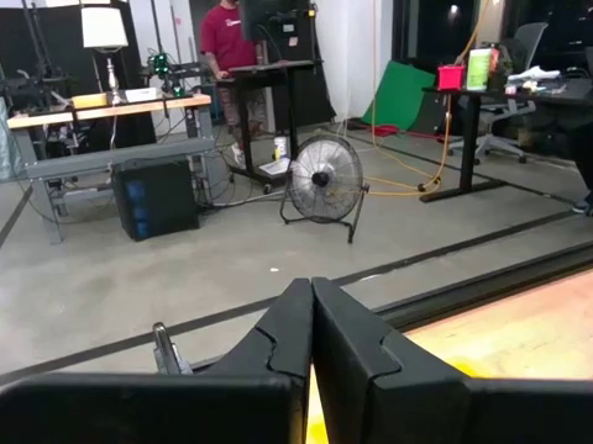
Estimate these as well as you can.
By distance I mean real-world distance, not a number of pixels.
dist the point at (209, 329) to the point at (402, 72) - 3.75 m
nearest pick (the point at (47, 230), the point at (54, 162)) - the point at (54, 162)
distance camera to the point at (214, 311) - 1.77 m
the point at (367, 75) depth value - 4.70 m
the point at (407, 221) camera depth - 2.53 m
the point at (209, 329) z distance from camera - 1.66 m
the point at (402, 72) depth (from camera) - 4.40 m
